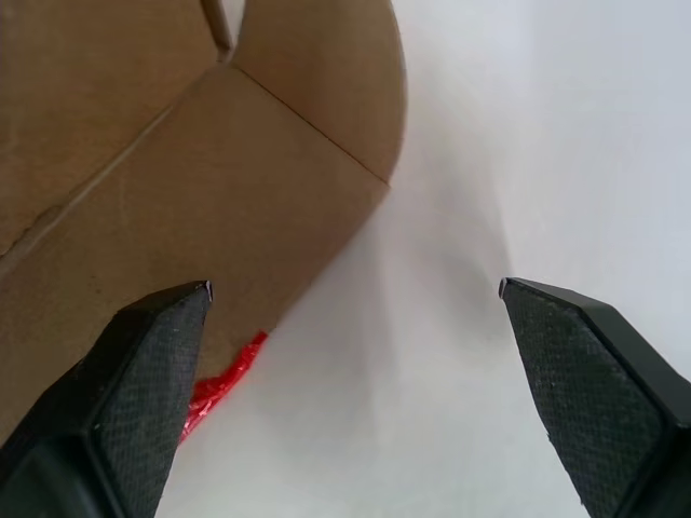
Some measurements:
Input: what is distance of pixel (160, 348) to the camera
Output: 7.2cm.
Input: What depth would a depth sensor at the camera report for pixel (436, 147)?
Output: 12.7cm.
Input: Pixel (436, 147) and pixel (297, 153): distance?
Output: 4.2cm.
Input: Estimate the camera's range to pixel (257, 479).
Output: 10.3cm.
